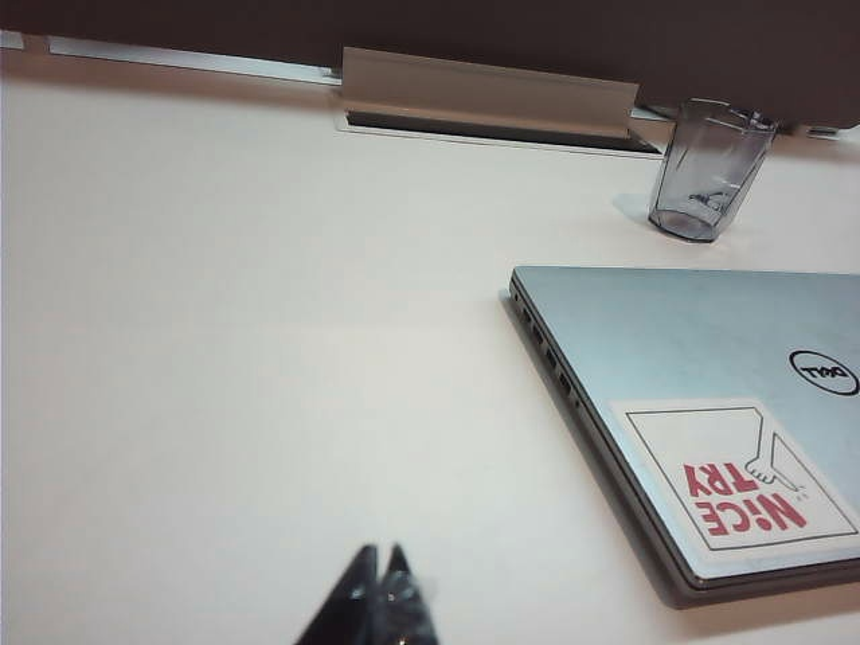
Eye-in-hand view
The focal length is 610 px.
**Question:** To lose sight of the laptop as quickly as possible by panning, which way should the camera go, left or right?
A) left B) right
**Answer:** A) left

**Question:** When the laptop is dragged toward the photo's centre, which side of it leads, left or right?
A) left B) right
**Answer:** A) left

